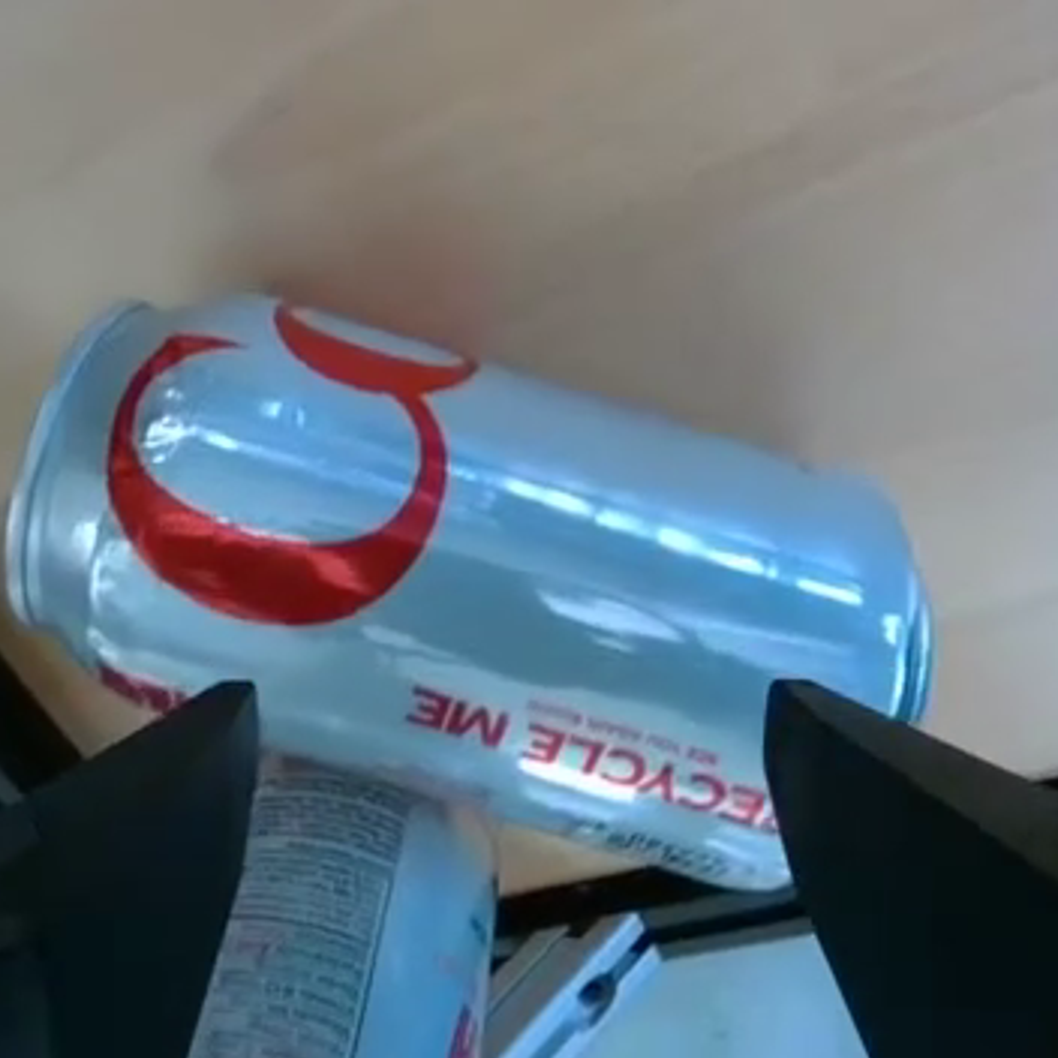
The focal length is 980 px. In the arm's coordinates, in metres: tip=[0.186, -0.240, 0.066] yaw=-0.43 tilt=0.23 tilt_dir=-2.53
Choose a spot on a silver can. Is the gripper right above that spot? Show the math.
Silver can: at (464, 605)
Going straight down, the gripper lands at: (510, 596)
Error right in the picture ≈ -0.006 m
Error up in the picture ≈ -0.002 m
Picture right, in the arm's axes = (cos(yaw), sin(yaw)) = (cos(-0.43), sin(-0.43)) = (0.909, -0.417)
Picture up, in the arm's axes = (-sin(yaw), cos(yaw)) = (0.417, 0.909)
Move = error right × picture right + error up × picture up = -0.006 × (0.909, -0.417) + (-0.002) × (0.417, 0.909) = (-0.006, 0.001) m
Goal = tip + move = (0.186, -0.240) + (-0.006, 0.001) = (0.180, -0.239) m
Distance to move = √((-0.006)² + 0.001²) = 0.006 m
Lined up (within 0.02 m)? 0.006 < 0.02, so yes
